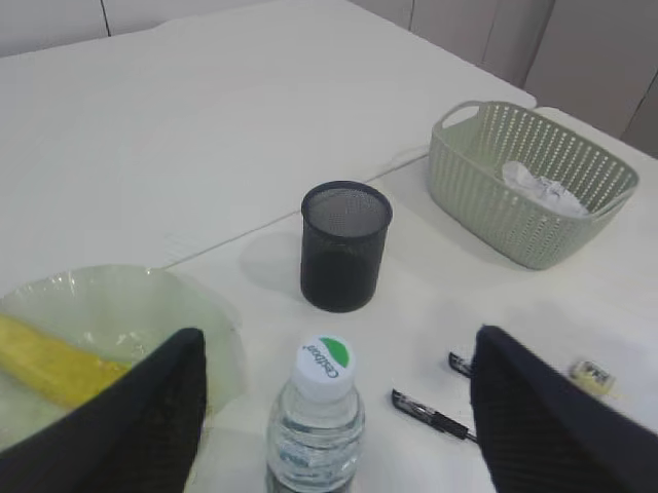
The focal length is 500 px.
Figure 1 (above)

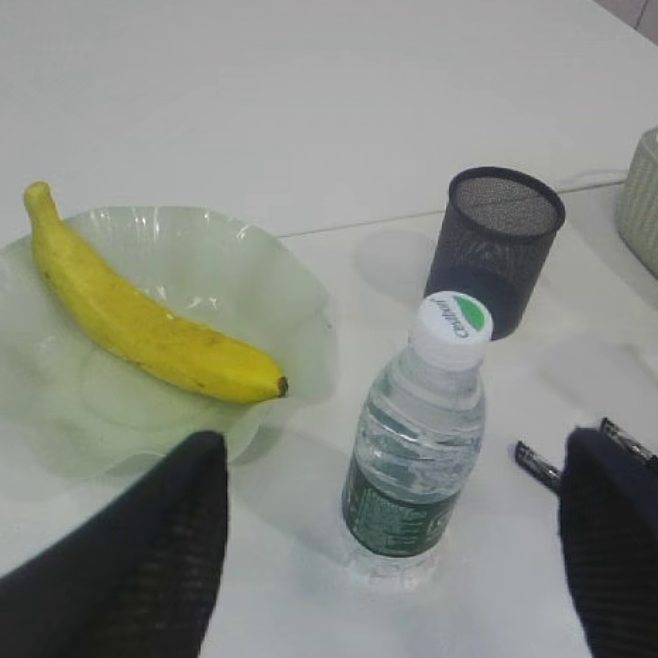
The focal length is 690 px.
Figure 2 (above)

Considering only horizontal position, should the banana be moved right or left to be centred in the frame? Right
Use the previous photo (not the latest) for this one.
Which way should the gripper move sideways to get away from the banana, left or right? Right
